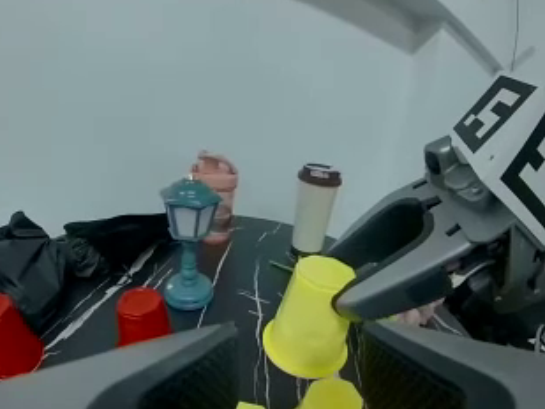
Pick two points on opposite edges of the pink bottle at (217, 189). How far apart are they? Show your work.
Actual span ≈ 18.3 cm
Opposite edges: (210, 154), (227, 237)
Apparent span = √((227 − 210)² + (237 − 154)²) = 85 px
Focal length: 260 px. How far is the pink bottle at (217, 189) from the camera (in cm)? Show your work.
Depth = focal length × actual span ÷ apparent span = 260 × 18.3 ÷ 85 = 56.0 cm
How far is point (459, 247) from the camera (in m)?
0.134
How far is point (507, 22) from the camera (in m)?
1.007
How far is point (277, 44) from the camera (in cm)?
65.5
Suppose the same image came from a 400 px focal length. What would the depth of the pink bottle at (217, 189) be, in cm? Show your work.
Depth = focal length × actual span ÷ apparent span = 400 × 18.3 ÷ 85 = 86.1 cm
